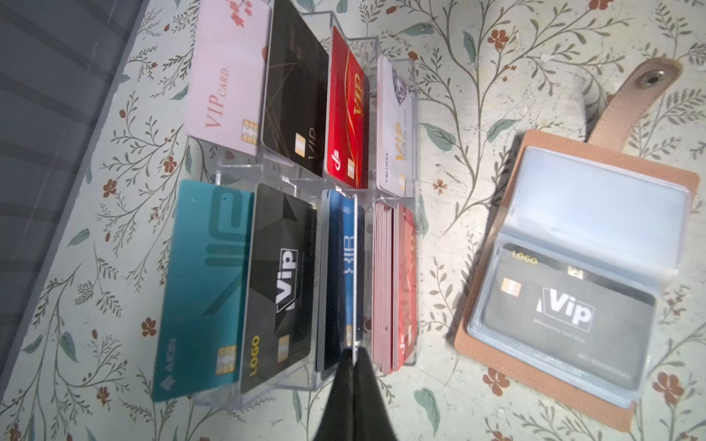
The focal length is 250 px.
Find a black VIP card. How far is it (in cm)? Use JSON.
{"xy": [280, 290], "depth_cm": 12.7}
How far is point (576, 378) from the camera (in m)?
0.15
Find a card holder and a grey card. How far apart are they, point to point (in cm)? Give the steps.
Card holder: at (638, 97), depth ≈ 16.1 cm
Grey card: at (567, 311), depth ≈ 15.7 cm
Offset in the image plane ≈ 13.8 cm
Depth offset = 16.1 - 15.7 = 0.4 cm
Distance = √(offset in the image plane² + depth offset²) = √(13.8² + 0.4²) = 13.8 cm
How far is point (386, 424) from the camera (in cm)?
6.1
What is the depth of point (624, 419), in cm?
14.9
